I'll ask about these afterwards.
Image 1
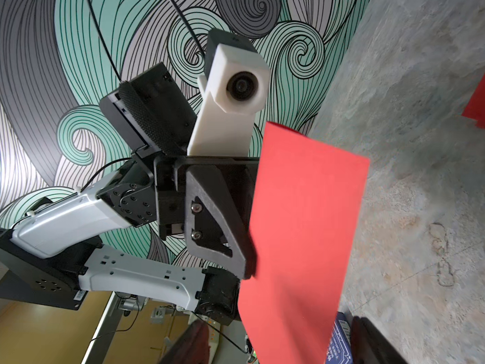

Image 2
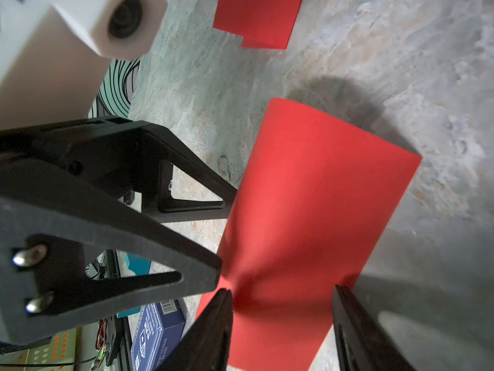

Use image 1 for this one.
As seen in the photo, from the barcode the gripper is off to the left.
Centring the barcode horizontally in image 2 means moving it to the right.
